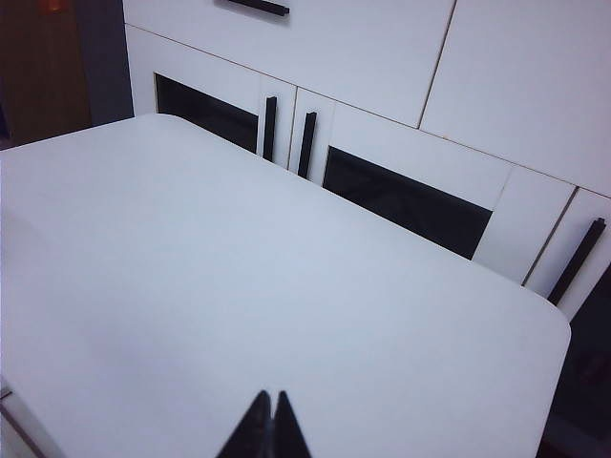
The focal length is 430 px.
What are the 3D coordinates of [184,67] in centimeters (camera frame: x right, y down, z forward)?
(-22.4, -28.5, 77.4)

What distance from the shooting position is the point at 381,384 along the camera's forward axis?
383 mm

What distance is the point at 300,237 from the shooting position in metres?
0.543

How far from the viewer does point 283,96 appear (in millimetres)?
679

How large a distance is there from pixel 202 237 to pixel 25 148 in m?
0.322

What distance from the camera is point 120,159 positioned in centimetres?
63.4

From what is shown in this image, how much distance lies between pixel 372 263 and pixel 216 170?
0.282m

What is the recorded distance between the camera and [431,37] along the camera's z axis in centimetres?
51.8

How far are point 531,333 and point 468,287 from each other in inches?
3.14

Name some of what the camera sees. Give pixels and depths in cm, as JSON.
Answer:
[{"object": "table", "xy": [240, 287], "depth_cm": 45.4}]

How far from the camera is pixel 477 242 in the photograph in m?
0.598

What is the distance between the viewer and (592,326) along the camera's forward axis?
1.882 feet

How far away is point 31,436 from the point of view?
0.308 metres

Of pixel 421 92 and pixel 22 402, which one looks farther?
pixel 421 92

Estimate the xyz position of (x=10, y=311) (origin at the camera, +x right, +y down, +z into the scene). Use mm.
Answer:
(-268, 75, 389)

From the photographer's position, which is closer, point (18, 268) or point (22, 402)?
point (22, 402)

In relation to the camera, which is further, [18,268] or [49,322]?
[18,268]

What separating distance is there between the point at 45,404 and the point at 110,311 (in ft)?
0.320
